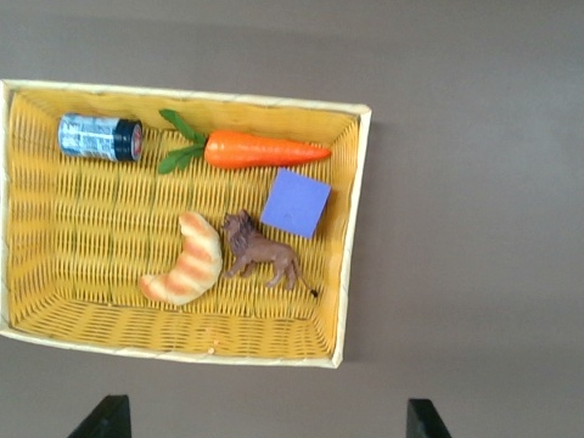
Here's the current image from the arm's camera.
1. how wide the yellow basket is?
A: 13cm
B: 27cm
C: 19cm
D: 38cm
D
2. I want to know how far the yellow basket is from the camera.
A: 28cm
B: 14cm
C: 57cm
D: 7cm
C
